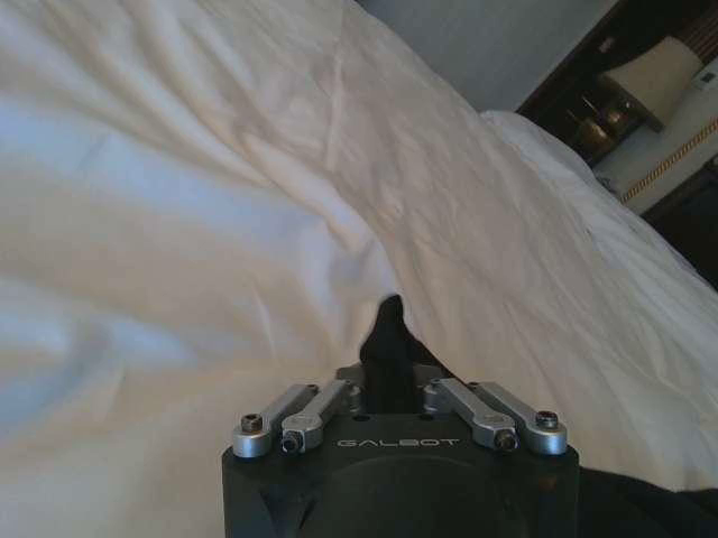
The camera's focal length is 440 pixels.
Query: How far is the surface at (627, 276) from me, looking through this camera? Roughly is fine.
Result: 0.95m.
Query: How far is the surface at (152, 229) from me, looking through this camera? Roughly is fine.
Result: 0.21m.
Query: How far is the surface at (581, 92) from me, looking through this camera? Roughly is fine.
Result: 3.26m.
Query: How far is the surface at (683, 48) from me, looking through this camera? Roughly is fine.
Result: 2.07m.
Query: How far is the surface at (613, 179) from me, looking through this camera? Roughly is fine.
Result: 2.27m.
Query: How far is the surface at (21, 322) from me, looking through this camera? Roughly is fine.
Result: 0.15m.
